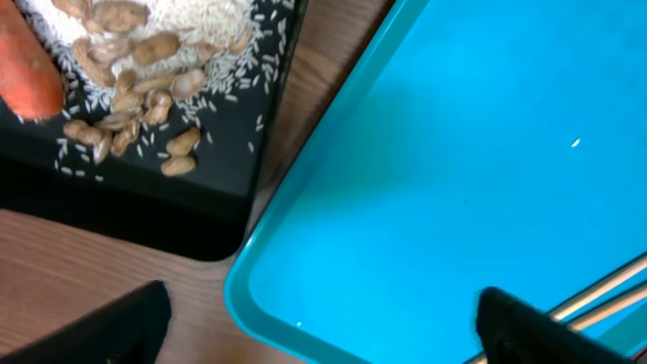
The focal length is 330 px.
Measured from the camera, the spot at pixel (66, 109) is 20.3cm away.
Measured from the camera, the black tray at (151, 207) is 22.4cm away.
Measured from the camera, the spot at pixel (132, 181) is 22.4cm away.
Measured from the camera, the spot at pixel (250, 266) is 24.6cm away.
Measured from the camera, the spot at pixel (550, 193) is 21.9cm away.
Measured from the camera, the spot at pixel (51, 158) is 21.7cm away.
